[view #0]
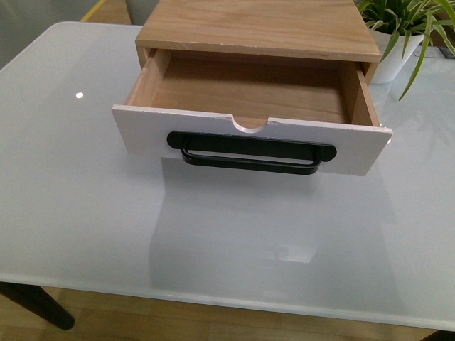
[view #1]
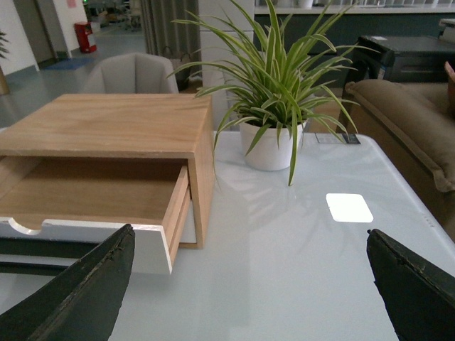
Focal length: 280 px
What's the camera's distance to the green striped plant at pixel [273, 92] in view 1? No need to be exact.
~0.65 m.
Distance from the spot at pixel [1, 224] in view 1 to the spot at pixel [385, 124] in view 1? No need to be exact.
~1.49 m.
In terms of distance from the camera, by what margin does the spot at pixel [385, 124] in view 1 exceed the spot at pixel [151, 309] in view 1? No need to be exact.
~0.92 m.
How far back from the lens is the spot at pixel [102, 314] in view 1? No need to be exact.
~0.08 m.
